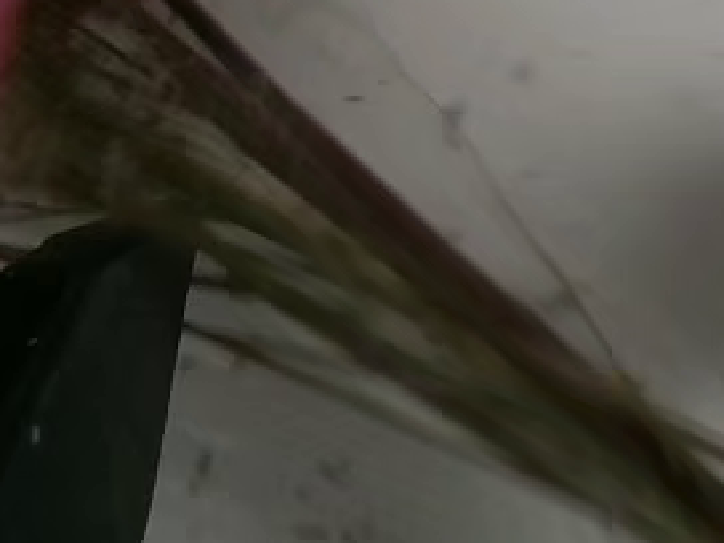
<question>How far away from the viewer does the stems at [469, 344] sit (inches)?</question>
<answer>around 4.7 inches</answer>
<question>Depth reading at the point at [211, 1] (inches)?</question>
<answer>around 4.8 inches</answer>
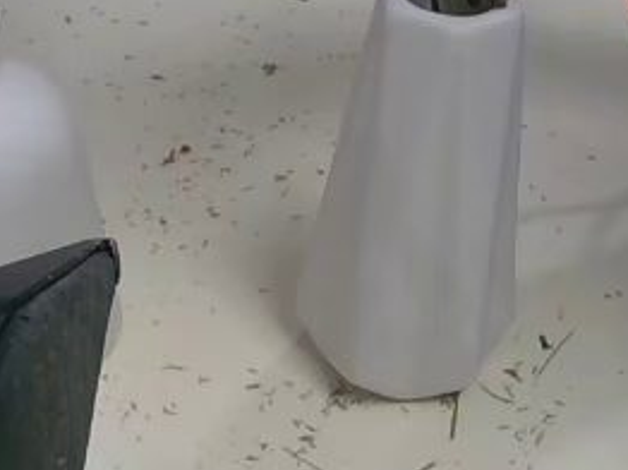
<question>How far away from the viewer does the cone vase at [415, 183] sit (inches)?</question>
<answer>around 10.7 inches</answer>
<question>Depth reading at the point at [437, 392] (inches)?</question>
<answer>around 12.7 inches</answer>
